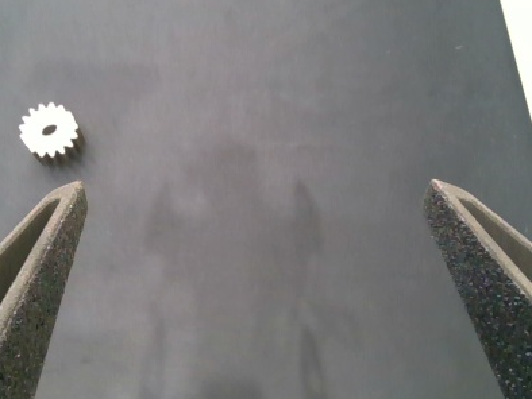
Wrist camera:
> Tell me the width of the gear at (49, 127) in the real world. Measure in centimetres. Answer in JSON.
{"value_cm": 4}
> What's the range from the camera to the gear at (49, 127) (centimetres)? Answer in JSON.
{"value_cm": 35}
